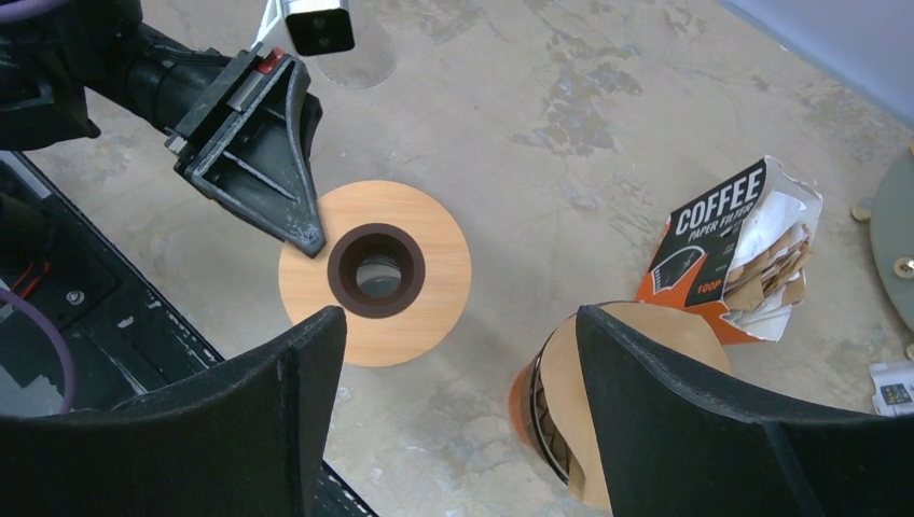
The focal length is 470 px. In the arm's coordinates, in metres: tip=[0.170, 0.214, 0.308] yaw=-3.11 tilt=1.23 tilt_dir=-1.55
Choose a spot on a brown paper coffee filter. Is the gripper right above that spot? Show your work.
Brown paper coffee filter: pixel (674, 327)
Going straight down, the gripper lands at: (454, 390)
Gap right in the picture ≈ 0.114 m
Gap up in the picture ≈ 0.015 m
Picture right, in the arm's axes = (cos(yaw), sin(yaw)) = (cos(-3.11), sin(-3.11)) = (-1.000, -0.032)
Picture up, in the arm's axes = (-sin(yaw), cos(yaw)) = (0.032, -1.000)
Move = gap right * picture right + gap up * picture up = 0.114 * (-1.000, -0.032) + 0.015 * (0.032, -1.000) = (-0.114, -0.019) m
New position = tip + move = (0.170, 0.214) + (-0.114, -0.019) = (0.056, 0.195) m
Distance to move = sqrt((-0.114)^2 + (-0.019)^2) = 0.116 m
Lined up (within 0.02 m)? 0.116 >= 0.02, so no
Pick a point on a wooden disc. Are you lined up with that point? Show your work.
Wooden disc: pixel (388, 339)
Going straight down, the gripper lands at: (454, 390)
Gap right in the picture ≈ -0.041 m
Gap up in the picture ≈ 0.017 m
Picture right, in the arm's axes = (cos(yaw), sin(yaw)) = (cos(-3.11), sin(-3.11)) = (-1.000, -0.032)
Picture up, in the arm's axes = (-sin(yaw), cos(yaw)) = (0.032, -1.000)
Move = gap right * picture right + gap up * picture up = -0.041 * (-1.000, -0.032) + 0.017 * (0.032, -1.000) = (0.042, -0.016) m
New position = tip + move = (0.170, 0.214) + (0.042, -0.016) = (0.212, 0.198) m
Distance to move = sqrt(0.042^2 + (-0.016)^2) = 0.045 m
Lined up (within 0.02 m)? 0.045 >= 0.02, so no
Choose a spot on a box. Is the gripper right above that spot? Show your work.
Box: pixel (734, 250)
Going straight down, the gripper lands at: (454, 390)
Gap right in the picture ≈ 0.206 m
Gap up in the picture ≈ 0.090 m
Picture right, in the arm's axes = (cos(yaw), sin(yaw)) = (cos(-3.11), sin(-3.11)) = (-1.000, -0.032)
Picture up, in the arm's axes = (-sin(yaw), cos(yaw)) = (0.032, -1.000)
Move = gap right * picture right + gap up * picture up = 0.206 * (-1.000, -0.032) + 0.090 * (0.032, -1.000) = (-0.203, -0.097) m
New position = tip + move = (0.170, 0.214) + (-0.203, -0.097) = (-0.033, 0.117) m
Distance to move = sqrt((-0.203)^2 + (-0.097)^2) = 0.225 m
Lined up (within 0.02 m)? 0.225 >= 0.02, so no
